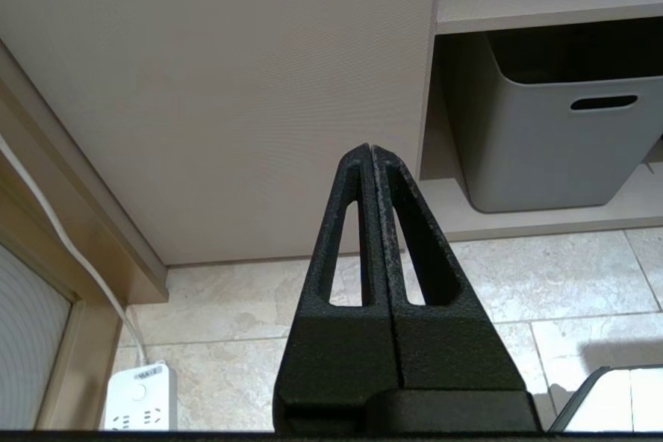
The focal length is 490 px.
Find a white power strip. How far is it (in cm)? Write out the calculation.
Location: (140, 389)
Edges: (107, 396), (175, 396)
Size in the image = 175 - 107 = 68 px
Actual size ≈ 9.8 cm
Distance from the camera = focal length * actual size / size in the image = 490 * 9.8 / 68 = 70.6 cm
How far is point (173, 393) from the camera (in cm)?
70.6
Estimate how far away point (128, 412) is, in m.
0.674
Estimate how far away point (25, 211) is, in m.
0.576
